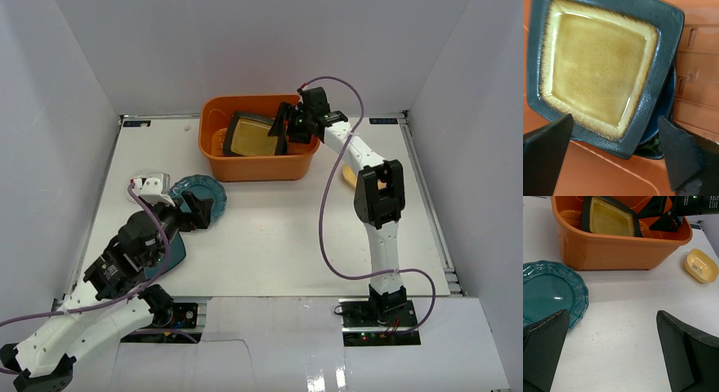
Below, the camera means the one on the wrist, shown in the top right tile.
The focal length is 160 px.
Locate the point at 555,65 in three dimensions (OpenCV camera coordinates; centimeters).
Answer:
(-9.6, -4.8, 23.5)

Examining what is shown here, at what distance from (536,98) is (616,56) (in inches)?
5.72

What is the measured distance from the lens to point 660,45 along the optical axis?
0.158 m

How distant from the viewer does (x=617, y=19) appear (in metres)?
0.174

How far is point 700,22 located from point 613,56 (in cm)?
11.1

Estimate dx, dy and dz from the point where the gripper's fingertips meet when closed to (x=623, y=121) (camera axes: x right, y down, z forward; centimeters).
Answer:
(0.8, 1.2, 6.1)

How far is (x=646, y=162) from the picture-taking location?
24.5cm

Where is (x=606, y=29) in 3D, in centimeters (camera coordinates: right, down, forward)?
(-1.7, -8.2, 19.1)

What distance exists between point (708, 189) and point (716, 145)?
23mm

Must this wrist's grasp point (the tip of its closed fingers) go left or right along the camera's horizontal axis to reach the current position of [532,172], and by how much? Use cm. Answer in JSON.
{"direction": "left", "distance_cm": 4.0}

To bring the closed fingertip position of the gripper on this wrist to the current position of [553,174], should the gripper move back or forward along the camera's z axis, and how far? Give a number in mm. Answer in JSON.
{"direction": "back", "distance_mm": 41}

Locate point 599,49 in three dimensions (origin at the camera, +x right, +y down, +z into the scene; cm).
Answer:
(-2.8, -6.3, 20.6)

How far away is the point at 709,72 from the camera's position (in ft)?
0.631

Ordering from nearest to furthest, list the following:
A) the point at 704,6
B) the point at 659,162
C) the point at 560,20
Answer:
1. the point at 704,6
2. the point at 560,20
3. the point at 659,162

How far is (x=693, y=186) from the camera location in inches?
3.13

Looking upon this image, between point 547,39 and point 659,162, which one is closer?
point 547,39

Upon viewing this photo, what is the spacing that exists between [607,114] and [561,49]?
11.2 centimetres

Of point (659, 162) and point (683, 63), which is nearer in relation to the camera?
point (683, 63)

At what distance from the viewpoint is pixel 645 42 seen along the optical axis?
0.172 m

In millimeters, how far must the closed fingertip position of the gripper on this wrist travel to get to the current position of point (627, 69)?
71

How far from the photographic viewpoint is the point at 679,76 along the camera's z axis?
212 mm

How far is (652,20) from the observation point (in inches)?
6.04

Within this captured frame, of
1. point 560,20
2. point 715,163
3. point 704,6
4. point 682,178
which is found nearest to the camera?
point 715,163

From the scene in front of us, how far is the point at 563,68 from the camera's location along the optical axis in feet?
0.772

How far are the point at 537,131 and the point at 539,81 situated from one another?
0.533ft

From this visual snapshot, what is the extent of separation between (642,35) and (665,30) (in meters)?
0.028

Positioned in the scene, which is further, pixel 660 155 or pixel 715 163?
pixel 660 155
